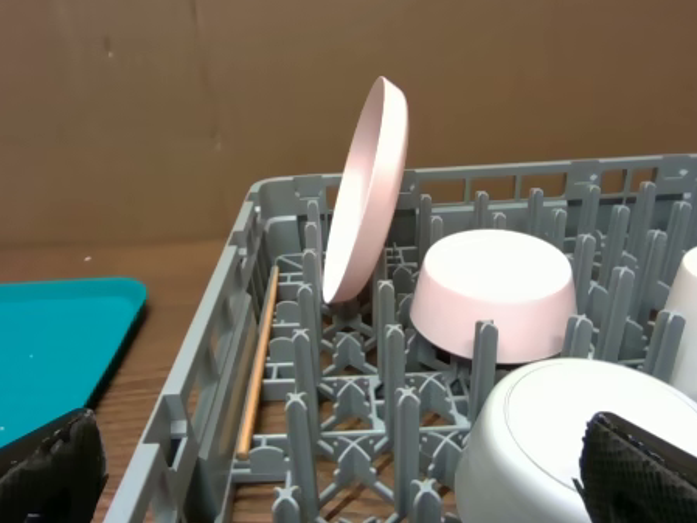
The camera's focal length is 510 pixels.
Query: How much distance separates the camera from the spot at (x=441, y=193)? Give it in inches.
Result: 20.4
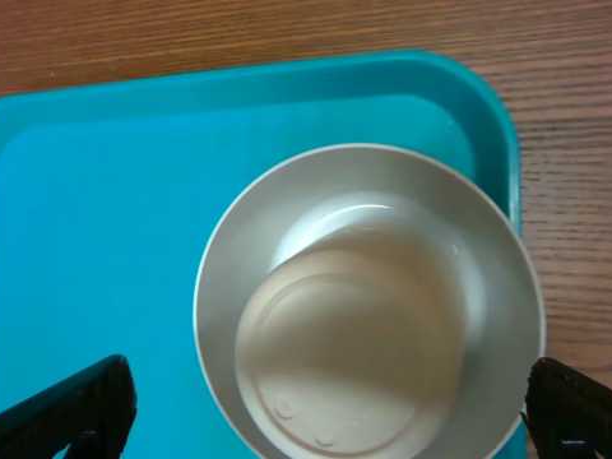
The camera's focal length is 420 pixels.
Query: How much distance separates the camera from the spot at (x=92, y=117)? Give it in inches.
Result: 9.2
